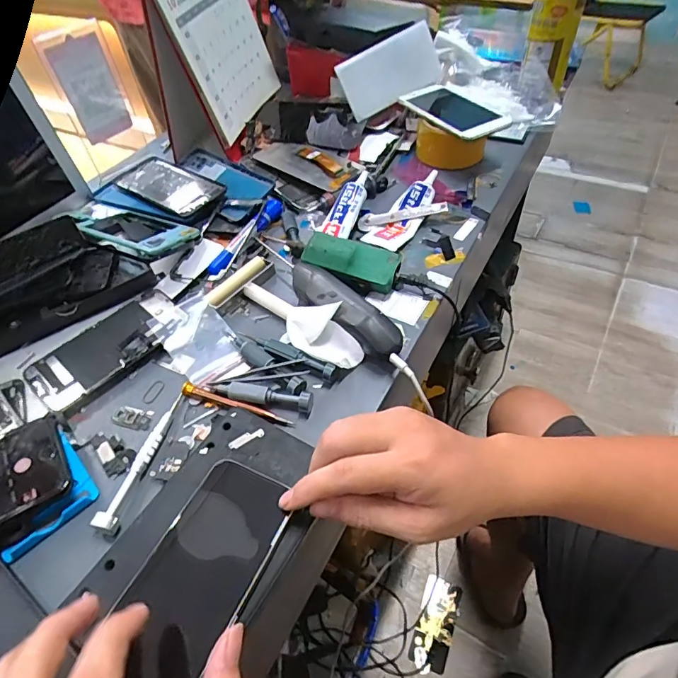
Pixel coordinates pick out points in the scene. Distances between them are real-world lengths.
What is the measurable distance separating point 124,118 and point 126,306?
0.297 m

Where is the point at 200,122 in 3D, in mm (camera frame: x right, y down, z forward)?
(-188, -294, 607)

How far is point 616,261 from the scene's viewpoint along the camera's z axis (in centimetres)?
153.5

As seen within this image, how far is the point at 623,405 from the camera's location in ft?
3.857

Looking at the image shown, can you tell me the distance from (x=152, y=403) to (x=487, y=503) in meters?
0.287

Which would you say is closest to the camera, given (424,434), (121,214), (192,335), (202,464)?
(424,434)

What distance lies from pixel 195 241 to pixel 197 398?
0.700 feet

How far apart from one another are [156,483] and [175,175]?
0.421 metres

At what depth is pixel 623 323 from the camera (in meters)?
1.335

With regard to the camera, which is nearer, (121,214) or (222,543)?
(222,543)

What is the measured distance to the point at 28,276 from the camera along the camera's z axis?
457 millimetres

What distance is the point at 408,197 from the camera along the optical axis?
0.540 m

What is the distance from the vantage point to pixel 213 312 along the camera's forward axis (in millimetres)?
452

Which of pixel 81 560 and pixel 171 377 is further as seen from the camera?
pixel 171 377

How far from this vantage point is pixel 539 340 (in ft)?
4.322

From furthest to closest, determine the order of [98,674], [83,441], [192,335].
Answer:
1. [192,335]
2. [83,441]
3. [98,674]

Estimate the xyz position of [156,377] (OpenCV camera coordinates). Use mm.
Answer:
(-169, 36, 414)

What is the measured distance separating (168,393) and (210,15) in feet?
1.642

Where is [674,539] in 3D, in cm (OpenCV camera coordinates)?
(25.7, 15.4, 34.3)

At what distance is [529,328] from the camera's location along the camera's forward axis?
1343 mm

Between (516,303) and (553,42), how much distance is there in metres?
0.897

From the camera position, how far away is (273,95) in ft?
2.446
